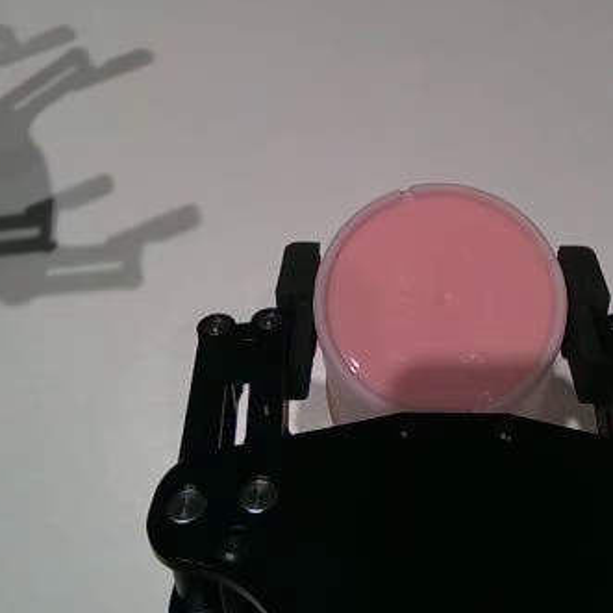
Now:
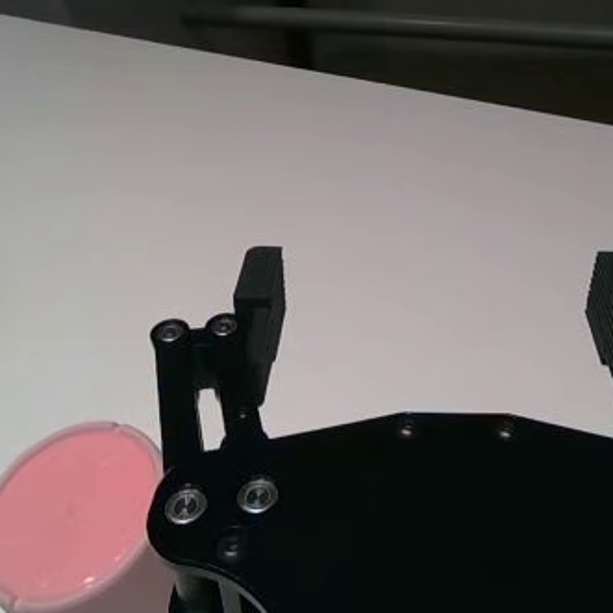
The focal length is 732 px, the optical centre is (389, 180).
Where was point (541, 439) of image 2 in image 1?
on the gripper
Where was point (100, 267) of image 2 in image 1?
[310, 5]
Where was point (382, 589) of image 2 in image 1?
on the gripper
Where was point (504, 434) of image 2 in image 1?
on the gripper
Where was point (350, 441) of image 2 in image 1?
on the gripper
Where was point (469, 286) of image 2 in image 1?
out of view
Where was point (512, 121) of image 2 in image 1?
out of view
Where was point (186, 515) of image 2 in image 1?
on the gripper
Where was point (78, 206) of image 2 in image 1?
out of view
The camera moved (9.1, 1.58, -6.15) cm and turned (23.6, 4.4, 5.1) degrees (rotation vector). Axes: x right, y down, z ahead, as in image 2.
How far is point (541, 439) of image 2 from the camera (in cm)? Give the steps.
In image 1: it moves with the camera, so can't triangulate
Depth by eye: about 12.0 cm
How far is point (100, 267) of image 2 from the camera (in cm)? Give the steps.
In image 1: (310, 5)
Lens distortion: small
Corrected for the turn = (310, 5) rotated by (-23.6, -4.4, -5.1) degrees = (251, 321)
Shift in x = 251 - 100 = 151 px
Pixels from centre = 251 - 389 = -138 px
Depth = (focal length * move right - pixels from centre * move ahead) / shift = (732 * 9.1 - (-138) * (-6.15)) / 151 = (6661.2 - 848.7) / 151 = 5812.5 / 151 = 38.5 cm
